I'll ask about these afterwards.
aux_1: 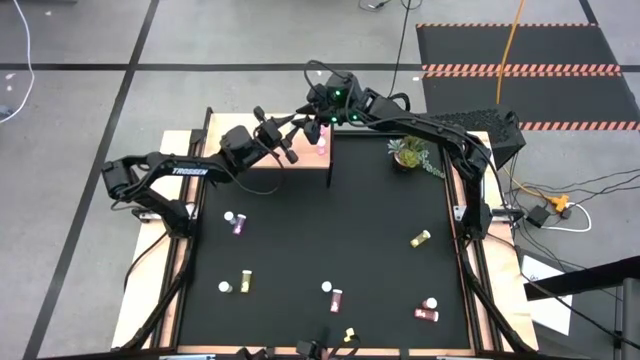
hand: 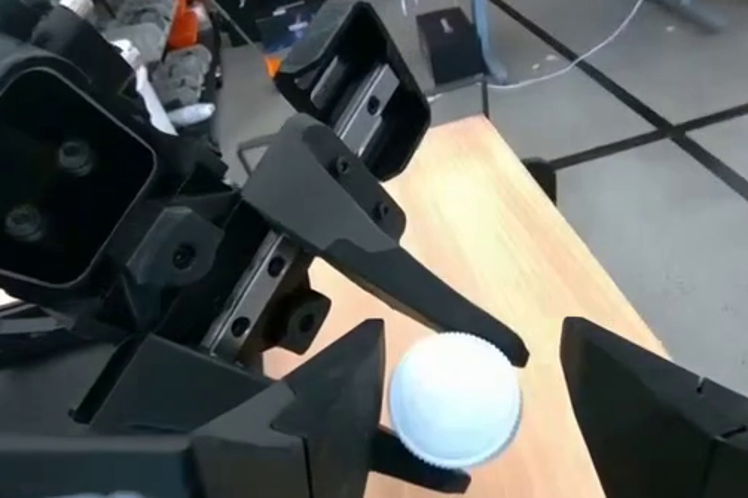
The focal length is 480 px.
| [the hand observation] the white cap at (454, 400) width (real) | 0.027 meters. |
